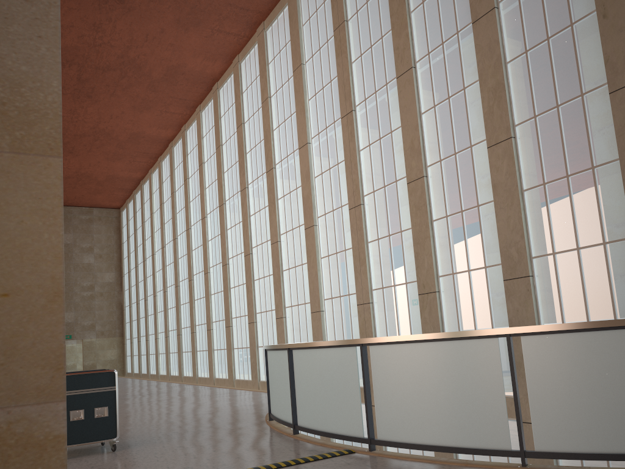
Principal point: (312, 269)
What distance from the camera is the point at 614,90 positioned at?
11.2 m

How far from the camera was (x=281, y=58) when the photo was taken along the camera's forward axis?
979 inches

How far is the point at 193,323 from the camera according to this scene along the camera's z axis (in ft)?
117

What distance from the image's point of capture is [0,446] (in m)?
4.14

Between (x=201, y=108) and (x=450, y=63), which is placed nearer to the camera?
(x=450, y=63)

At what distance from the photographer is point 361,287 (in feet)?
62.7

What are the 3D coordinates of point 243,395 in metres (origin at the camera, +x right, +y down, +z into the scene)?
(-2.53, 4.63, 19.94)

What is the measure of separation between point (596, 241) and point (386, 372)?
6502 millimetres

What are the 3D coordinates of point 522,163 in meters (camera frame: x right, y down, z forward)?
(5.20, -2.64, 13.39)

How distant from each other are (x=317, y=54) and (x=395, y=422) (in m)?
17.9

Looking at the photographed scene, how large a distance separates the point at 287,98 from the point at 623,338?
2046cm

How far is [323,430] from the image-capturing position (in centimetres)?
945

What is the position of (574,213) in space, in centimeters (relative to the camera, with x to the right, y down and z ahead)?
(590, -127, 1216)

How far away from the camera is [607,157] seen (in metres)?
11.5

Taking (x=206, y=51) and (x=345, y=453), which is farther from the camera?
(x=206, y=51)

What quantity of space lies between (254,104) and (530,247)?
60.1 ft

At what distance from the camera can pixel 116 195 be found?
5278 centimetres

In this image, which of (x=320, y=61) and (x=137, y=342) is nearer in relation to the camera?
(x=320, y=61)

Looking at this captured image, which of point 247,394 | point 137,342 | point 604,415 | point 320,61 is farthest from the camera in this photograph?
point 137,342

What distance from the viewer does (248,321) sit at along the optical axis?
27.9 m

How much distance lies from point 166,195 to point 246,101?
16.2 metres

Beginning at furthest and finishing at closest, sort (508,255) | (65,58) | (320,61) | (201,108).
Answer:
(201,108) > (65,58) > (320,61) > (508,255)

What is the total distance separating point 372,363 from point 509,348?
222cm
